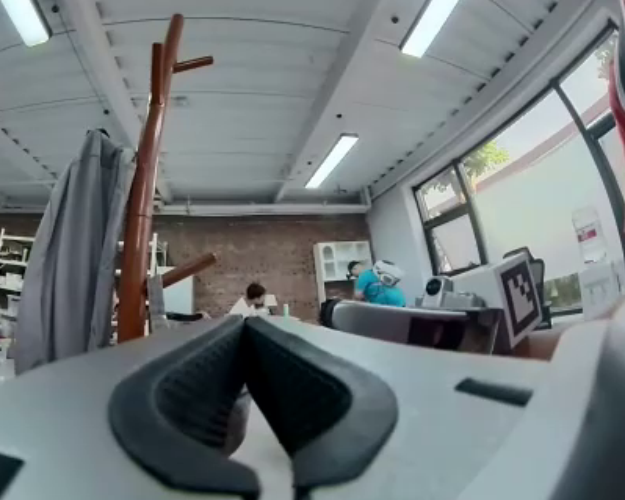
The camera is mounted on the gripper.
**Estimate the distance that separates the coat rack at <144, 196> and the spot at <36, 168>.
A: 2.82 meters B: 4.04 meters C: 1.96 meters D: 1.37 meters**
B

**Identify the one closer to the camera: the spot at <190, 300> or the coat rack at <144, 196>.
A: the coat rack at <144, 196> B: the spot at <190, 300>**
A

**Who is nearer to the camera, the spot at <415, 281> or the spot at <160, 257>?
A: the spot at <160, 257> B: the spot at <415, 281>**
A

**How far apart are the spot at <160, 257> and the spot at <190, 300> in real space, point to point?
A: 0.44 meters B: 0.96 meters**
B

